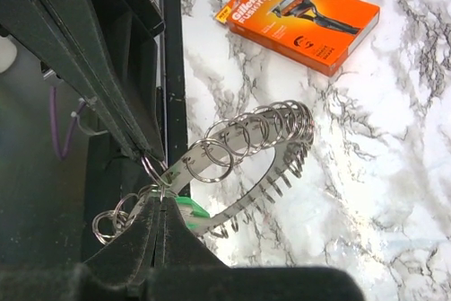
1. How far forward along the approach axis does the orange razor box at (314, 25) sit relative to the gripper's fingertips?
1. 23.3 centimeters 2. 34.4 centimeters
2
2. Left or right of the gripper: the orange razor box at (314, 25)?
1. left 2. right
2
